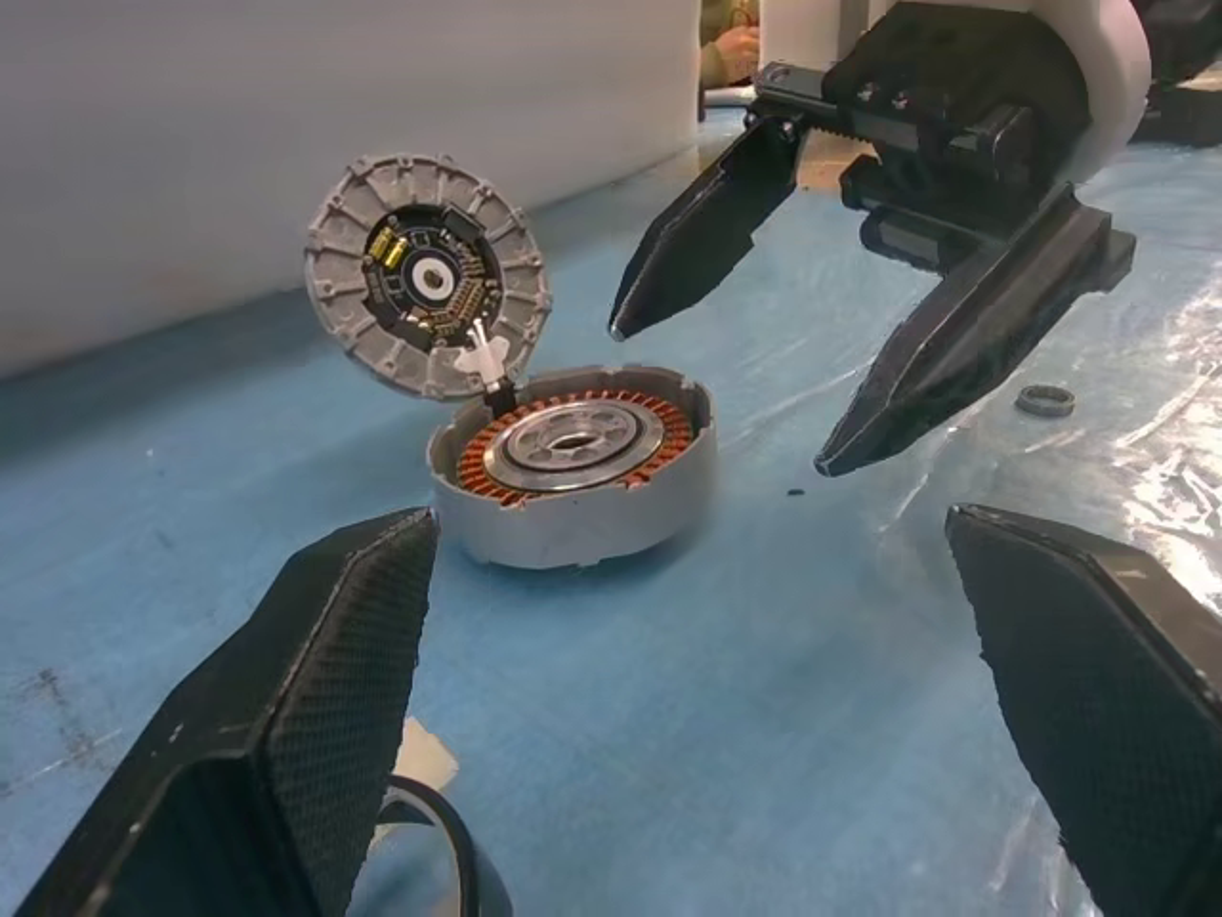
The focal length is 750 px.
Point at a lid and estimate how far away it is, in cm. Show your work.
Position in the image: (422, 262)
Edge pixels: (323, 207), (533, 347)
Size in the image = sqrt((533 - 323)**2 + (347 - 207)**2) = 252 px
True size ~ 8.5 cm
Distance = focal length * true size / size in the image = 750 * 8.5 / 252 = 25.3 cm
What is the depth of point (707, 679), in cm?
19.2
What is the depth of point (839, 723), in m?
0.179
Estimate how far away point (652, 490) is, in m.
0.214
